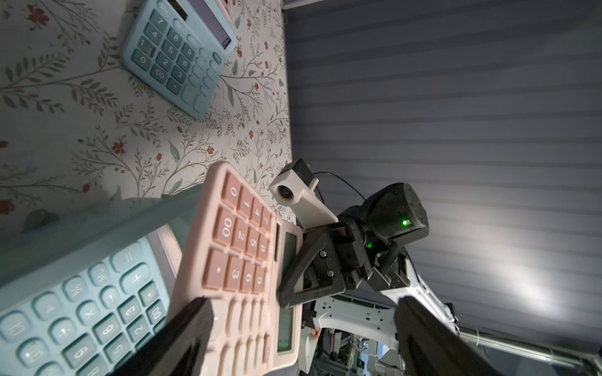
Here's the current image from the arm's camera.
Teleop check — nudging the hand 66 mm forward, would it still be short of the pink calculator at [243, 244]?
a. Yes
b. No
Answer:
b.
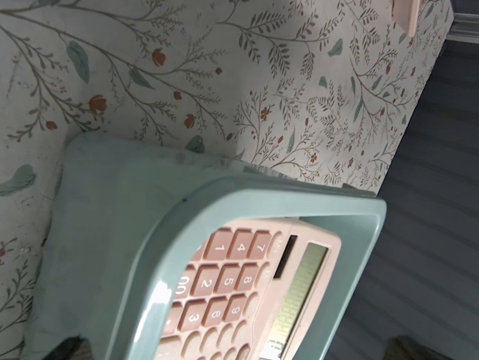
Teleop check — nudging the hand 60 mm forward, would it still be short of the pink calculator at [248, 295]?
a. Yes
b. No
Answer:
a.
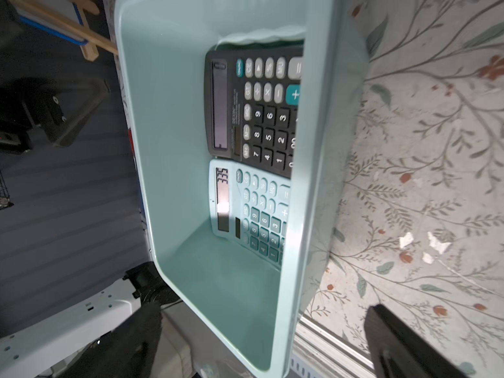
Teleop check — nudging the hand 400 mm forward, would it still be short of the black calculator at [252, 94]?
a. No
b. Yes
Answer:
a.
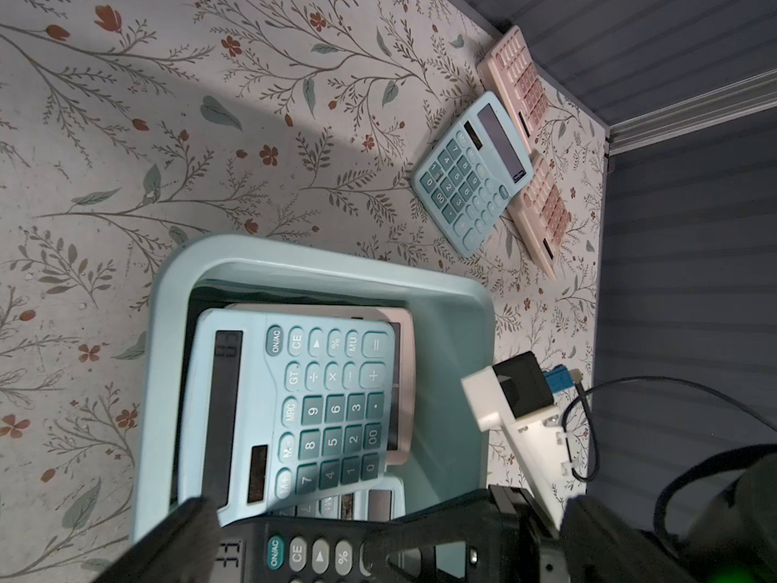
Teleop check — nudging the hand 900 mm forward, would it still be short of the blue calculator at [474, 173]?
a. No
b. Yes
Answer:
a.
